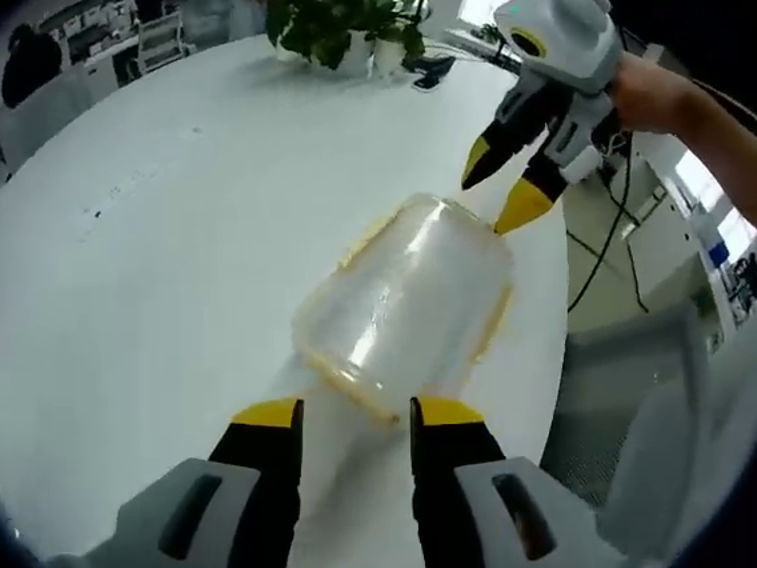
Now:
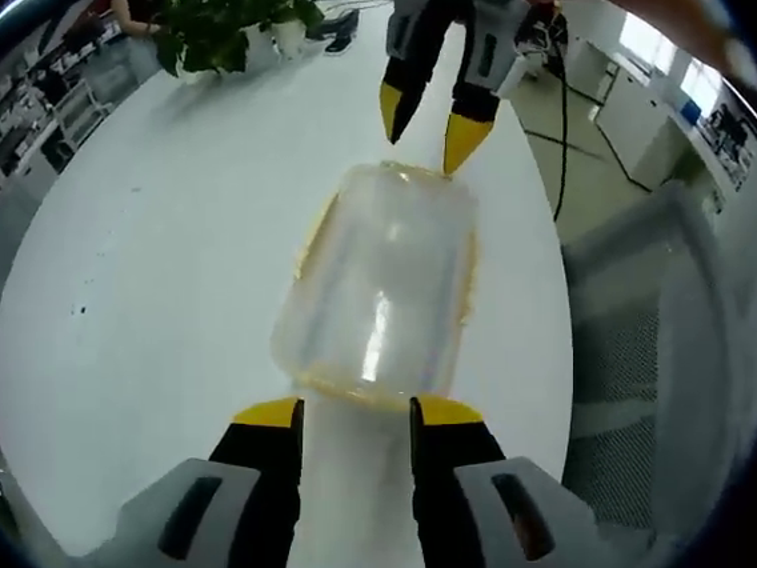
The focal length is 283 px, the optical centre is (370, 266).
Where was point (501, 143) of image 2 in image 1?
[545, 221]
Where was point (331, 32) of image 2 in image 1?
[422, 69]
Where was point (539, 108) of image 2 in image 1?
[582, 210]
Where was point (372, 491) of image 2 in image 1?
[337, 491]
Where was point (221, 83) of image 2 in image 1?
[310, 72]
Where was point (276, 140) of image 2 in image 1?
[351, 143]
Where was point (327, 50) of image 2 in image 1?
[415, 83]
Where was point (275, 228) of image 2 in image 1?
[329, 217]
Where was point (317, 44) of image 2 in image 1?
[408, 75]
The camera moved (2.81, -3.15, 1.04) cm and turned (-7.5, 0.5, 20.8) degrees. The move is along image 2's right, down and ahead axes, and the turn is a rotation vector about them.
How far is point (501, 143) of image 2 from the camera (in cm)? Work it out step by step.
Same point in image 1: (545, 221)
Lens distortion: too large to triangulate
Depth by eye ≈ 34.2 cm
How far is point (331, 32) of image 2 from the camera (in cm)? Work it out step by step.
Same point in image 1: (422, 69)
Lens distortion: too large to triangulate
Depth by eye ≈ 57.0 cm
